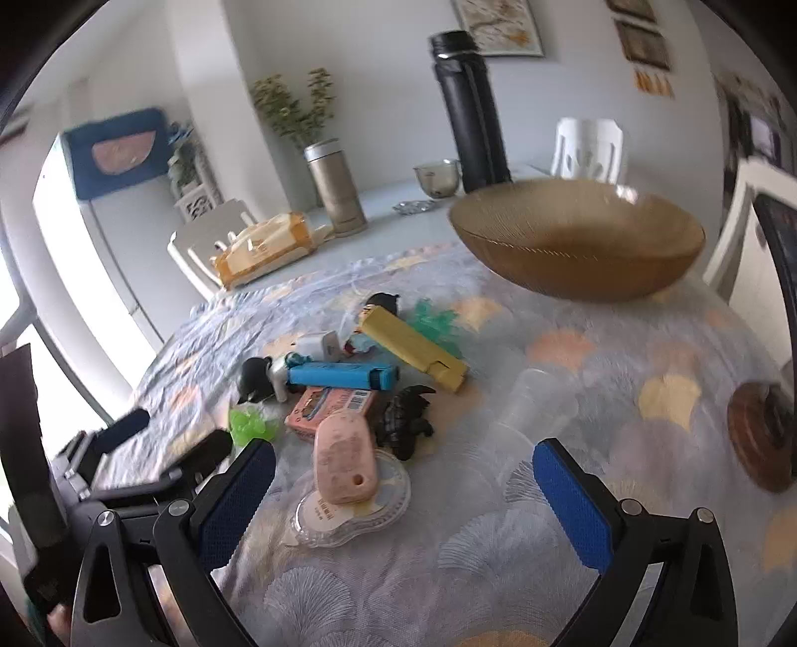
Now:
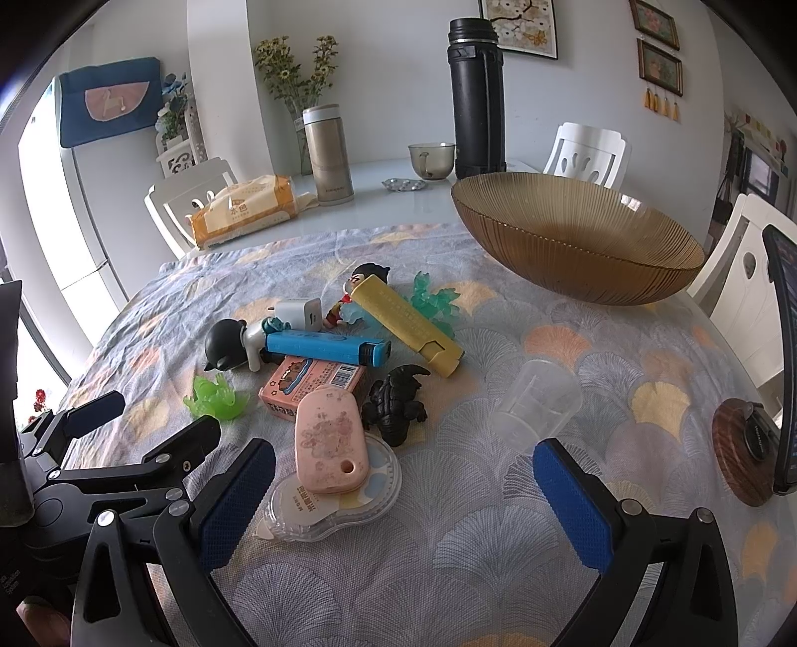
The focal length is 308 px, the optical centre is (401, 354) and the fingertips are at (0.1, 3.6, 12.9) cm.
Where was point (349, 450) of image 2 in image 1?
[360, 465]
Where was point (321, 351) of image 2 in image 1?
[336, 379]
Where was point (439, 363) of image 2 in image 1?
[445, 381]
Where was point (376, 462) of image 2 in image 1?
[386, 474]
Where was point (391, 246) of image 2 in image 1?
[404, 271]
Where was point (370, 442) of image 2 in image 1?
[380, 457]
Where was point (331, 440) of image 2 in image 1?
[344, 457]
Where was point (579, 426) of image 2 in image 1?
[581, 428]
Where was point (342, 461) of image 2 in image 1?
[354, 474]
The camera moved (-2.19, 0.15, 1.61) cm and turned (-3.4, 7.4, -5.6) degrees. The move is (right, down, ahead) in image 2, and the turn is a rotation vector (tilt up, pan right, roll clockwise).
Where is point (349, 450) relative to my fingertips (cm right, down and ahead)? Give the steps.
In image 1: (360, 465)
Lens distortion: small
Corrected for the turn = (360, 465) rotated by (3.4, -7.4, 5.6) degrees = (310, 441)
Disparity in x = 310 - 349 = -39 px
Pixels from centre = 310 - 401 = -91 px
Depth = (focal length * move right - pixels from centre * move ahead) / disparity = (308 * (-2.19) - (-91) * 1.61) / (-39) = (-674.52 - (-146.51)) / (-39) = -528.01 / (-39) = 13.5 cm
Right of the camera: about -2.4 cm
Down from the camera: about 4.4 cm
From the fingertips = (right, down, depth) - fingertips = (-2.4, 4.4, 13.5) - (0.1, 3.6, 12.9) = (-2.5, 0.8, 0.6) cm
If I closed now, would that point be between the fingertips? maybe
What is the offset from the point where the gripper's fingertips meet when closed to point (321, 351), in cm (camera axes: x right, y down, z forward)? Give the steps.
In image 1: (336, 379)
Lens distortion: small
Corrected for the turn = (336, 379) rotated by (3.4, -7.4, 5.6) degrees = (292, 353)
Disparity in x = 292 - 321 = -29 px
Pixels from centre = 292 - 401 = -109 px
Depth = (focal length * move right - pixels from centre * move ahead) / disparity = (308 * (-2.19) - (-109) * 1.61) / (-29) = (-674.52 - (-175.49)) / (-29) = -499.03 / (-29) = 17.2 cm
Right of the camera = (x - centre x) * depth / focal length = (321 - 401) * 17.2 / 308 = -4.5 cm
Down from the camera = (y - centre y) * depth / focal length = (351 - 354) * 17.2 / 308 = -0.2 cm
From the fingertips = (right, down, depth) - fingertips = (-4.5, -0.2, 17.2) - (0.1, 3.6, 12.9) = (-4.6, -3.8, 4.3) cm
If I closed now, would that point be between the fingertips? no
